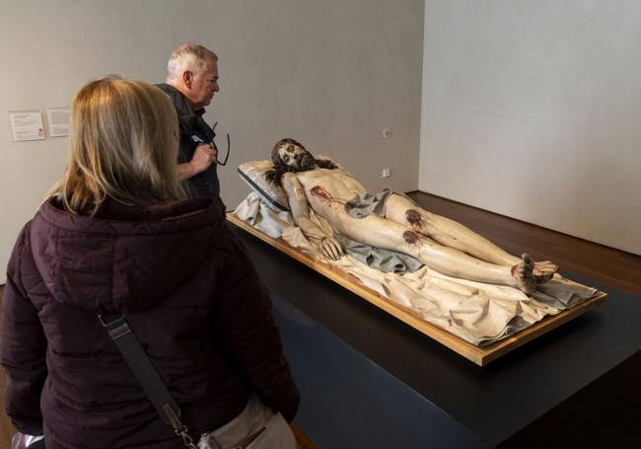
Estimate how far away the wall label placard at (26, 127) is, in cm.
360.7
